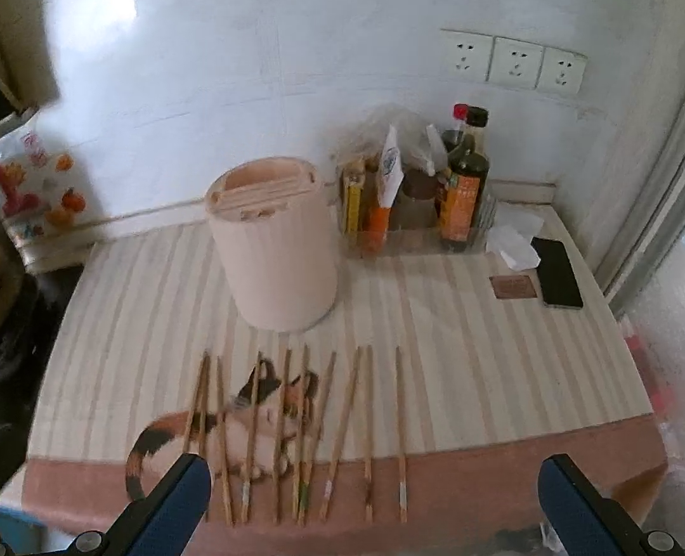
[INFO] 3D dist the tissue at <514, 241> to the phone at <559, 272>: 4 in
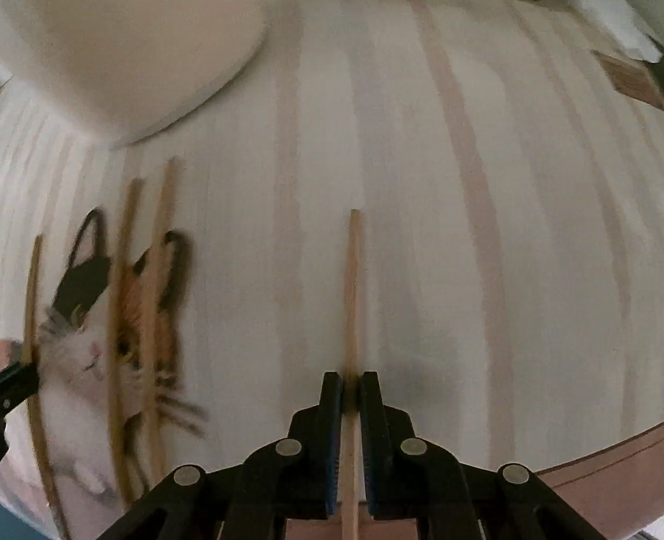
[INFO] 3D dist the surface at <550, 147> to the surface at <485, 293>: 4 in
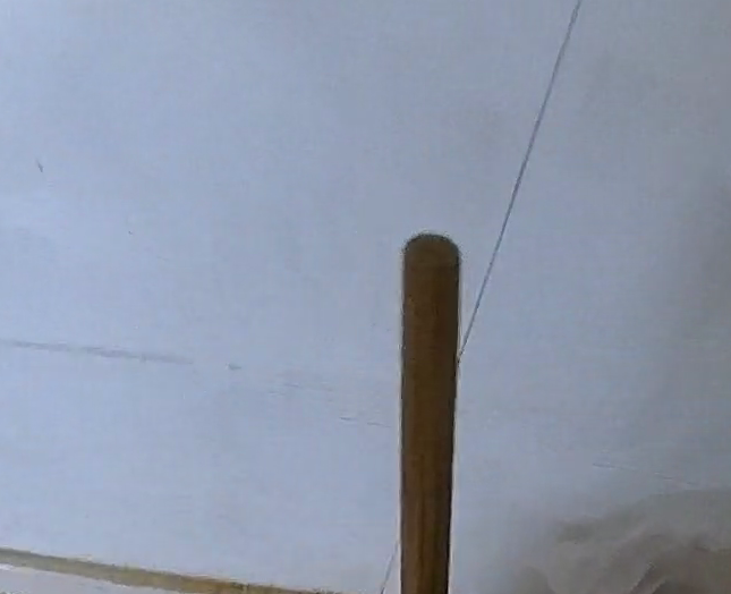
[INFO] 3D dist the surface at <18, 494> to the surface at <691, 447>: 16 in
